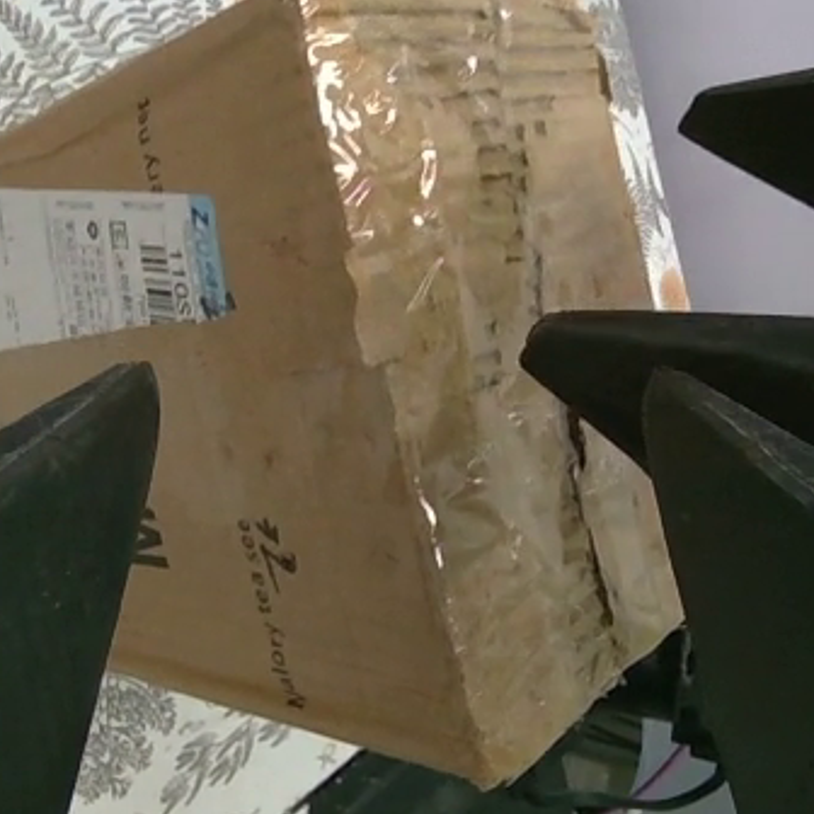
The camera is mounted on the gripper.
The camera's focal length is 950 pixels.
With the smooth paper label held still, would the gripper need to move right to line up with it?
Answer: no
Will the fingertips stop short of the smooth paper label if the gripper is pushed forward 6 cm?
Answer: yes
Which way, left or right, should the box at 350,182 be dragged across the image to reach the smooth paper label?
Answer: left
